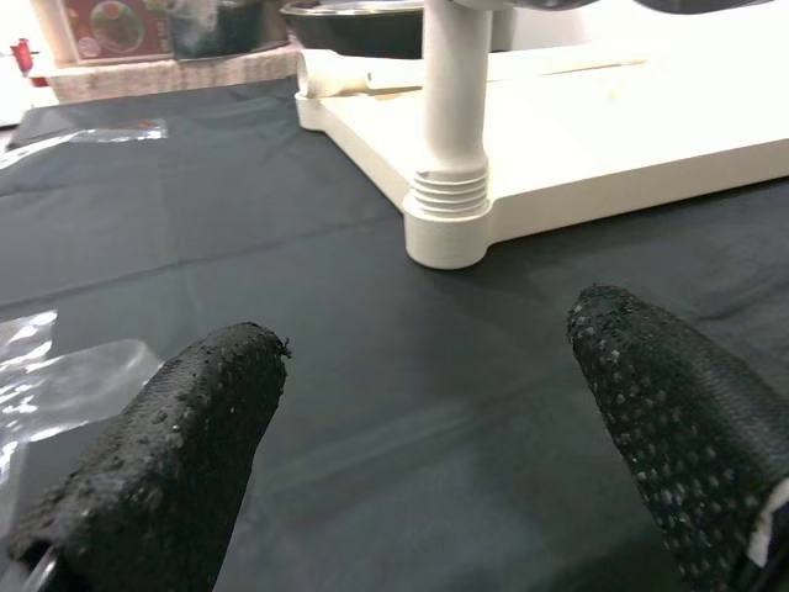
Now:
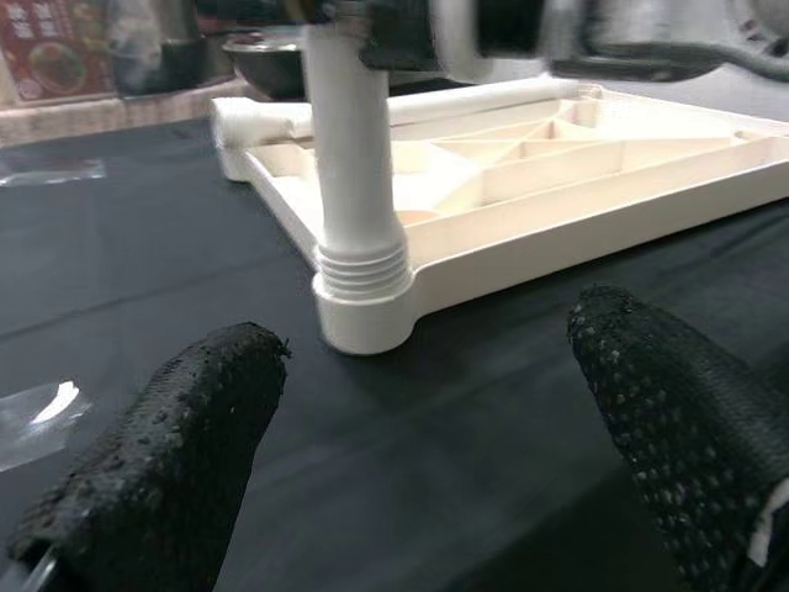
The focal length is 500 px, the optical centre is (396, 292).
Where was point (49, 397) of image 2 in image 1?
[123, 355]
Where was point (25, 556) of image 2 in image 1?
on the gripper
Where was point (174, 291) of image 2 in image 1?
[241, 254]
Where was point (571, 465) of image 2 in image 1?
hidden
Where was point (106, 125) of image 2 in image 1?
[161, 86]
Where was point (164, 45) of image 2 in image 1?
[220, 7]
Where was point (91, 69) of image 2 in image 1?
[149, 29]
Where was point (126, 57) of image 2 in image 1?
[183, 18]
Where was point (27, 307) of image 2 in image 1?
[96, 262]
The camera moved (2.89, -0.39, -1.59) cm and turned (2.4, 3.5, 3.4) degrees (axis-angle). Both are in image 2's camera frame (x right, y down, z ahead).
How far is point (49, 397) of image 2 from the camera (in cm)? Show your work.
Match in image 1: (123, 355)
Lens distortion: small
With the camera's turn undone = (123, 355) rotated by (-2.4, -3.5, -3.4) degrees = (85, 397)
Parallax in x = 85 - 49 = 36 px
Pixels from centre = 85 - 396 = -311 px
Depth = (focal length × move right - pixels from centre × move ahead) / parallax = (500 × 2.89 - (-311) × (-1.59)) / 36 = (1445 - 494.49) / 36 = 950.51 / 36 = 26.4 cm
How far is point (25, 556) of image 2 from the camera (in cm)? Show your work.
Match in image 1: it moves with the camera, so can't triangulate
Depth by eye ≈ 5.3 cm
